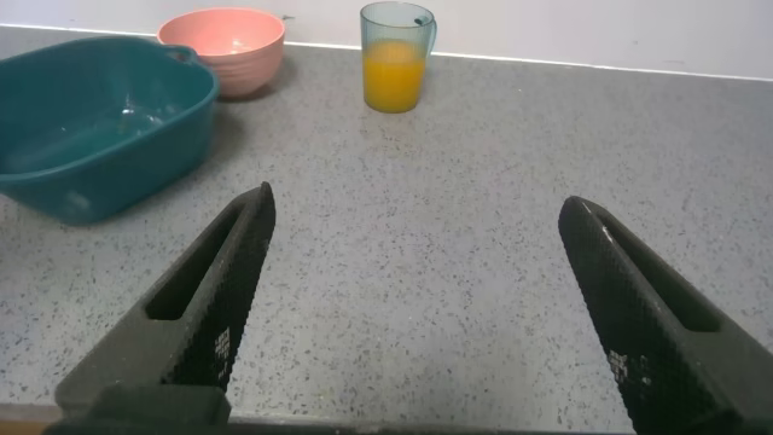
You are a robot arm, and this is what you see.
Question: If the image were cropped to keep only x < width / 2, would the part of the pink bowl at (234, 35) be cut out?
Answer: no

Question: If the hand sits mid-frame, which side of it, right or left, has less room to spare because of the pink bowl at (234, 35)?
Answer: left

